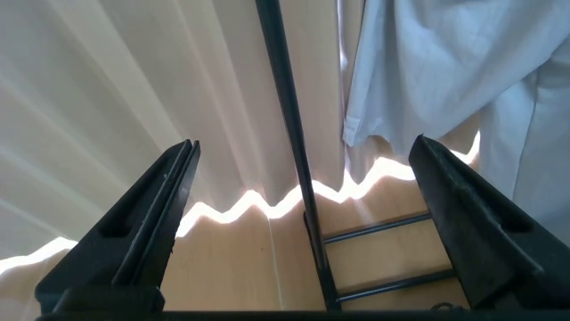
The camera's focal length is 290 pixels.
[request] Which is farther away in this picture, the surface at (x=346, y=250) or the surface at (x=492, y=19)?
[reply] surface at (x=346, y=250)
[request] Could you estimate how far the surface at (x=86, y=32) is from the camera in m? Just the number.
[reply] 0.444
[request] How far from the surface at (x=172, y=102) is the surface at (x=346, y=250) in m? Just the number.
[reply] 0.607
[request] For this image, is the surface at (x=166, y=38) less than 0.24 metres away from the camera?
[reply] no
[request] How far from the camera would you say the surface at (x=283, y=146) is in m? Just the number.
[reply] 0.755
[request] Please report the distance between the lens and the surface at (x=172, y=102). Use m. Just the number.
[reply] 0.562
[request] please estimate depth for the surface at (x=237, y=85)
Use m. Just the number.
[reply] 0.564
